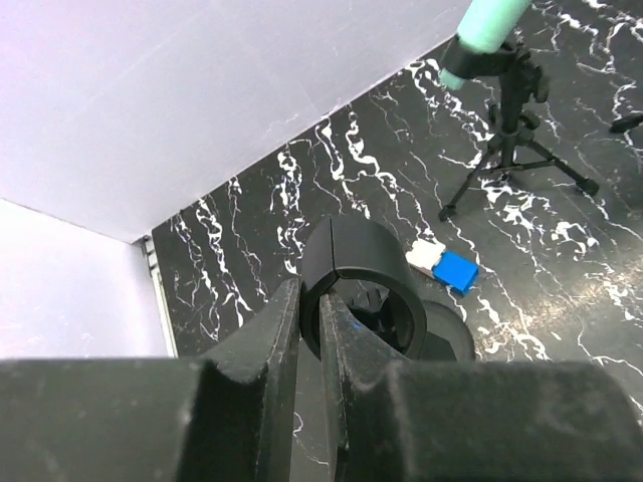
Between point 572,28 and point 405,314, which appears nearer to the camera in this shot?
point 405,314

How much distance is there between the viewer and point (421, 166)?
1.705 ft

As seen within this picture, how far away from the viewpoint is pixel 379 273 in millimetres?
131

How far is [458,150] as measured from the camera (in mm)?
505

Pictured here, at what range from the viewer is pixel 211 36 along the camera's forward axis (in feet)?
1.46

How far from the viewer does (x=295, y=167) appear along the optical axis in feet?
1.98

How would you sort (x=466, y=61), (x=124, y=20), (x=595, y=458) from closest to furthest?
(x=595, y=458) → (x=466, y=61) → (x=124, y=20)

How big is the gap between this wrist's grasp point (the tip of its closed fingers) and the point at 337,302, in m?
0.03

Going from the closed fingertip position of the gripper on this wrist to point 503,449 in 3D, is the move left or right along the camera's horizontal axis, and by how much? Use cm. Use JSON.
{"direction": "right", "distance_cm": 1.6}

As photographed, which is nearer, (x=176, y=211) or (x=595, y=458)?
(x=595, y=458)

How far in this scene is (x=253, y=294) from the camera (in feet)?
1.85

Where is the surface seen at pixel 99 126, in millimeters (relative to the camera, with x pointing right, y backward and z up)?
(-267, -485, 147)

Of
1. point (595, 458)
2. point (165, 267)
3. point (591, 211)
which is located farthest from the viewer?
point (165, 267)

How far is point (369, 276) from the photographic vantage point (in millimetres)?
132

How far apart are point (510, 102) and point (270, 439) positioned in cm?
36.5

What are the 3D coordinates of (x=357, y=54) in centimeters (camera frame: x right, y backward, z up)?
(5.9, -53.7, 26.0)

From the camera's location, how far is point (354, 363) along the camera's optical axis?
0.08m

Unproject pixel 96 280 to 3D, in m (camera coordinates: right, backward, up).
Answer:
(-0.327, -0.589, -0.055)

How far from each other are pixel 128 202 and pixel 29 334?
23.8 centimetres

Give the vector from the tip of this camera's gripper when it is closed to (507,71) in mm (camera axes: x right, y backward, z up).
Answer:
(153, -154, 152)

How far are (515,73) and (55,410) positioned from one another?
0.36 meters

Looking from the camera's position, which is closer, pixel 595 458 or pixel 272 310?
pixel 595 458

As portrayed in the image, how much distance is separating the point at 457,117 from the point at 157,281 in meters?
0.52

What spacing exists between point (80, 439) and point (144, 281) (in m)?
0.71

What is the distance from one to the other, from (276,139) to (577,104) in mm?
401

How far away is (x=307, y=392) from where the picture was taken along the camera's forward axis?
489mm

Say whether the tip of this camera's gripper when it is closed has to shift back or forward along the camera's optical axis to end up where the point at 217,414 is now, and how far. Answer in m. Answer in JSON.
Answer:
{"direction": "back", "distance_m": 0.107}
